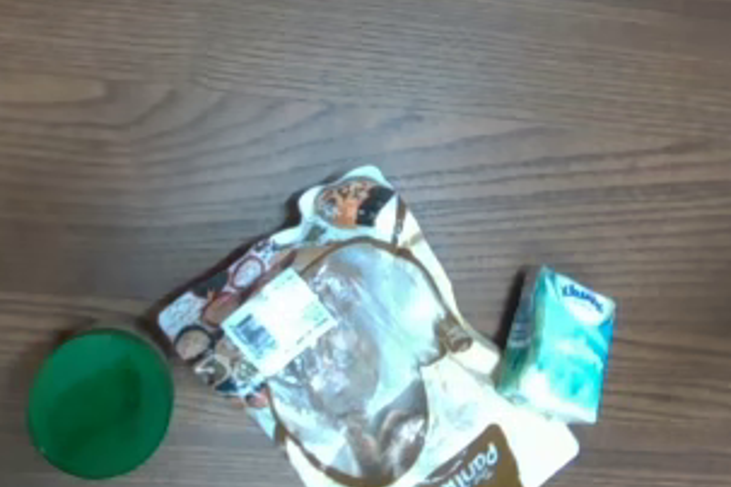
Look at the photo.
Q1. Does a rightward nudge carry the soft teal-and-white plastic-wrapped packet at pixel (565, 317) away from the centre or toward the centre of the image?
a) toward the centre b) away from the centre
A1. b

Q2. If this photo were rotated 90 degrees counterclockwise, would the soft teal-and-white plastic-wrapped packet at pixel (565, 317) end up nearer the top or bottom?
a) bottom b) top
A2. b

